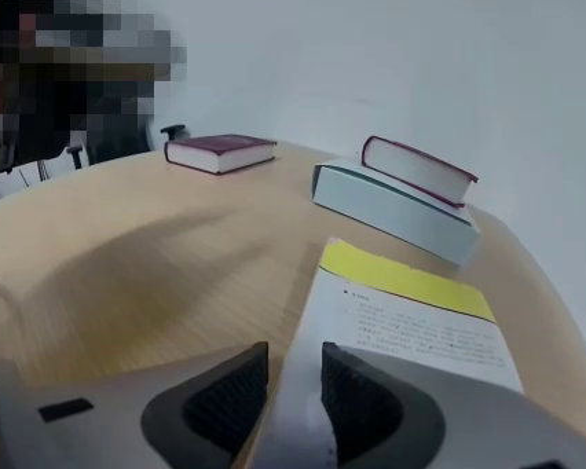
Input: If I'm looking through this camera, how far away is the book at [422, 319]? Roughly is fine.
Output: 141mm
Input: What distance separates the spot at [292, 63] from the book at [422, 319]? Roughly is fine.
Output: 928mm
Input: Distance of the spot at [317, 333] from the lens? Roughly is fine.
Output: 124mm
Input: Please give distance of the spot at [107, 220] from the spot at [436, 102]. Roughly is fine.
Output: 856mm
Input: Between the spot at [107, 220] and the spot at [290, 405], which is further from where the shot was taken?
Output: The spot at [107, 220]
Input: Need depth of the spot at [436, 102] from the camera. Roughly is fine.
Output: 527mm
